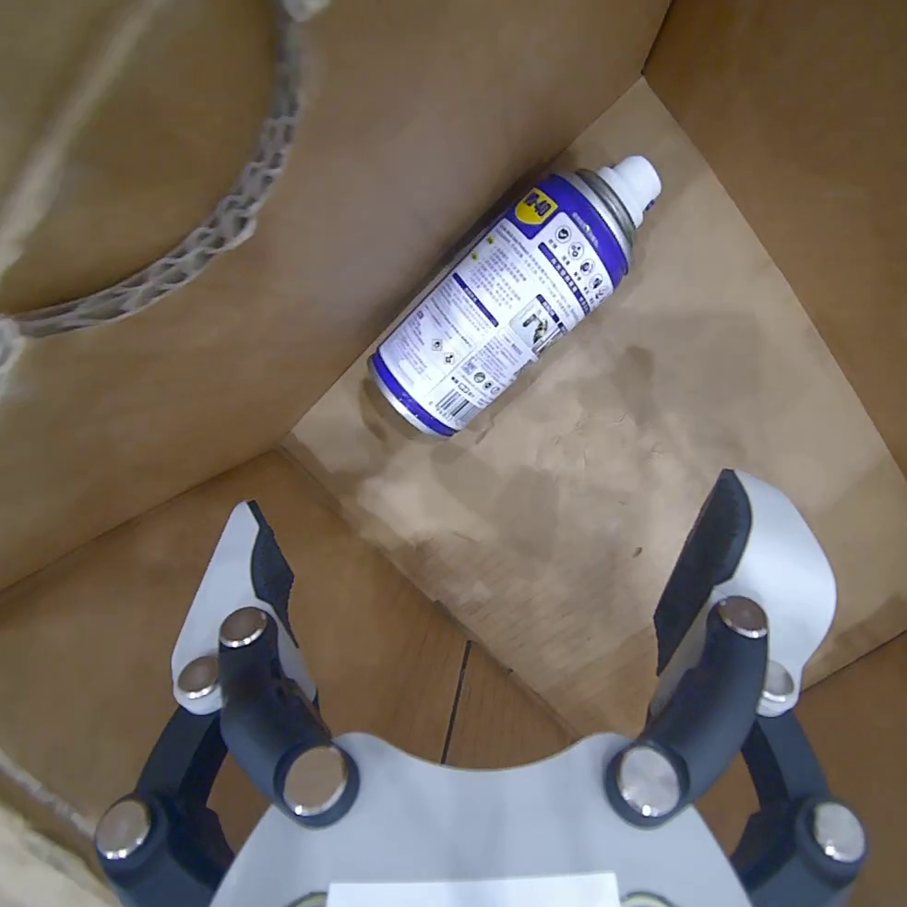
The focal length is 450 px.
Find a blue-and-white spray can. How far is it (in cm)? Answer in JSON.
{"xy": [506, 299], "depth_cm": 14.8}
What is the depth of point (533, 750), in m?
0.228
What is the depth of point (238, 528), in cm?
10.2
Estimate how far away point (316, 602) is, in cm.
18.7
